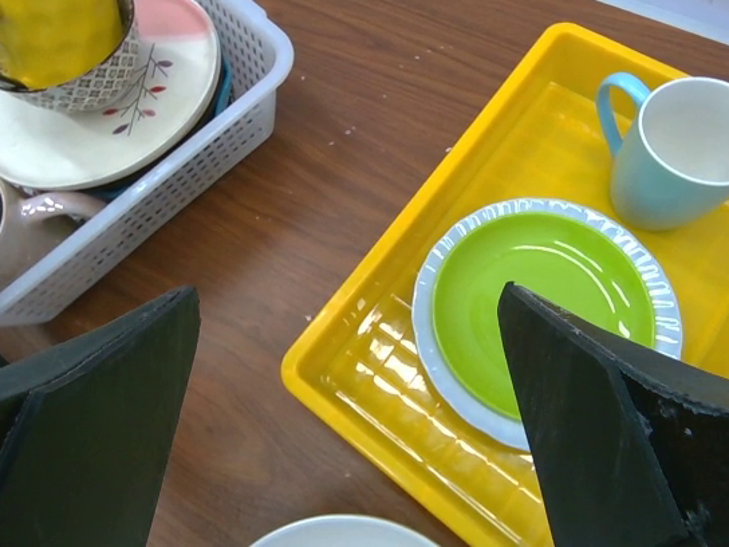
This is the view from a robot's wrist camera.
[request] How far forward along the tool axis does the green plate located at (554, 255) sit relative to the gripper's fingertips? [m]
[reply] 0.16 m.
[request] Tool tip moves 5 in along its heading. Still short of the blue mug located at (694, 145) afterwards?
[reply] Yes.
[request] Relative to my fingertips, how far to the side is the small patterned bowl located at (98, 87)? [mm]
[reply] Left 174 mm.
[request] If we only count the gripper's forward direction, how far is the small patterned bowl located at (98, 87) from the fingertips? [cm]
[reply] 23 cm.
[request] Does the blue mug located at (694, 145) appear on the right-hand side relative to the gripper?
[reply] Yes.
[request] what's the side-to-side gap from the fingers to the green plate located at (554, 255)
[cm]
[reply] Right 15 cm.
